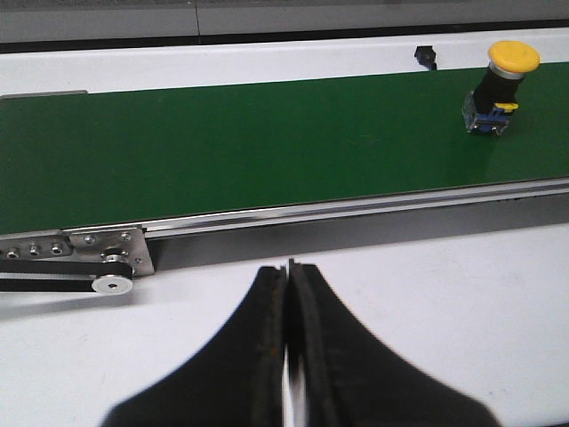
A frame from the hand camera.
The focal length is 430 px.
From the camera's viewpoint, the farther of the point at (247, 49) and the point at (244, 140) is the point at (247, 49).
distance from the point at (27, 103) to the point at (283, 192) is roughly 243 mm
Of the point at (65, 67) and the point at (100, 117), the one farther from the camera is the point at (65, 67).
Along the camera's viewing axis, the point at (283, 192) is 334 mm out.
